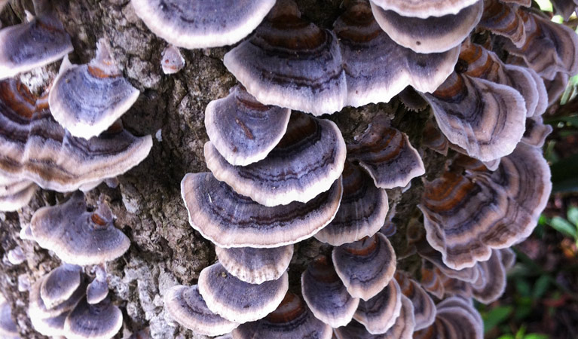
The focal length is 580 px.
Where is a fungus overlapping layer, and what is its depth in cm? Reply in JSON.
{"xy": [287, 164], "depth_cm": 19.9}
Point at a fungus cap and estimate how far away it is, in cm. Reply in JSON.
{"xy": [90, 94], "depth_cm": 19.7}
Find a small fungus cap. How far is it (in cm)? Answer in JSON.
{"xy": [253, 216], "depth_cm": 20.5}
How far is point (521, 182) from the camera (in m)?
0.268
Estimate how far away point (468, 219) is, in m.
0.266
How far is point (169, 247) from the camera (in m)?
0.252
